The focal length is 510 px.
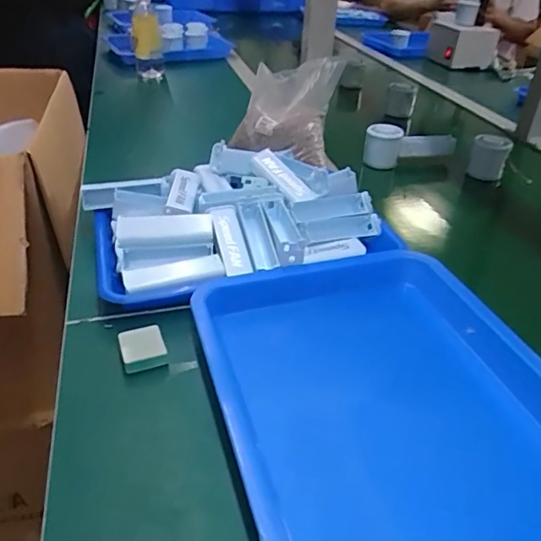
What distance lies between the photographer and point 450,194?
885 mm

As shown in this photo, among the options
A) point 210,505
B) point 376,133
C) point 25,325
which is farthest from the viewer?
point 376,133

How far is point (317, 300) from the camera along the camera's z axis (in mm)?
525

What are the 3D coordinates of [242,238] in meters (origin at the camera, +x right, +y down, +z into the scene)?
(-0.031, -0.034, 0.555)

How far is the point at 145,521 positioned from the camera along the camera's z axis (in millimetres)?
342

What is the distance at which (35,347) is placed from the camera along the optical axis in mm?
749

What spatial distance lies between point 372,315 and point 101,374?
268mm

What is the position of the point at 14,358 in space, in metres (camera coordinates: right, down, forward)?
(-0.371, 0.128, 0.743)

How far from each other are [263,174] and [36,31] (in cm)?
119.1

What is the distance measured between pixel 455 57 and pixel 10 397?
4.490 feet

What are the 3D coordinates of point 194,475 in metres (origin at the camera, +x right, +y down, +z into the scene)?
(-0.054, 0.147, 0.366)

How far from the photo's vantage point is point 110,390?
43.3 cm

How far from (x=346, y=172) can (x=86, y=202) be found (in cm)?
32.9

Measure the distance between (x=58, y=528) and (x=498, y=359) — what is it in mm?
373

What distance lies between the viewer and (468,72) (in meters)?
1.478

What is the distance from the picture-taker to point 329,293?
1.728ft

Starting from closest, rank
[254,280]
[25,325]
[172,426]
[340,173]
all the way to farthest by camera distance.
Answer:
1. [172,426]
2. [254,280]
3. [340,173]
4. [25,325]

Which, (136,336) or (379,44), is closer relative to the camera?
(136,336)

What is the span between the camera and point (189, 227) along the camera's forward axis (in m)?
0.553

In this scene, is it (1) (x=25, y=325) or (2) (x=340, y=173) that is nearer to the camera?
(2) (x=340, y=173)

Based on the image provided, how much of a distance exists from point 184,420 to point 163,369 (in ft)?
0.209

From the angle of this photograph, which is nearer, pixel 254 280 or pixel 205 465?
pixel 205 465

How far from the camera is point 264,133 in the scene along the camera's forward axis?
29.69 inches
